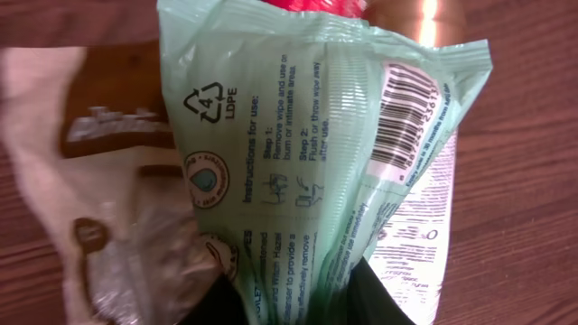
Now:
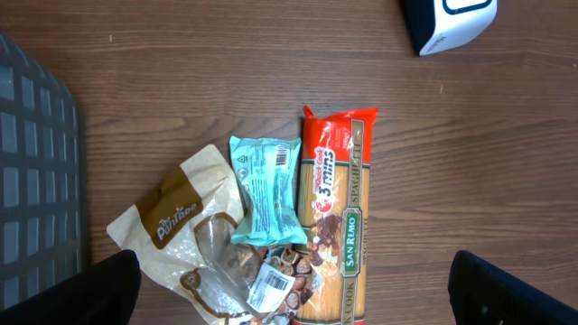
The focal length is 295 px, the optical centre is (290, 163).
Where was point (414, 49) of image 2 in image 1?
out of view
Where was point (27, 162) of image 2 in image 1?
out of view
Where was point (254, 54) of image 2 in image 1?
out of view
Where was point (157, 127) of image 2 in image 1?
out of view
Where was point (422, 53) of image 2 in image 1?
out of view
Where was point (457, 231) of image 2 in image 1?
[553, 155]
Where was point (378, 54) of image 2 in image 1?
out of view
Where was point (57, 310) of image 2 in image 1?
on the gripper
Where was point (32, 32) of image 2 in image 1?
out of view
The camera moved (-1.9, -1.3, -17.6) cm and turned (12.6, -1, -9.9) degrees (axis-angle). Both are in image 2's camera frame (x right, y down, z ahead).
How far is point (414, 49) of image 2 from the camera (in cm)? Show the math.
In image 1: out of view, so can't triangulate
Depth by eye ≈ 40.6 cm
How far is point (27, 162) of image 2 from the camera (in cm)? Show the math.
In image 1: out of view, so can't triangulate
Depth by eye ≈ 21.3 cm
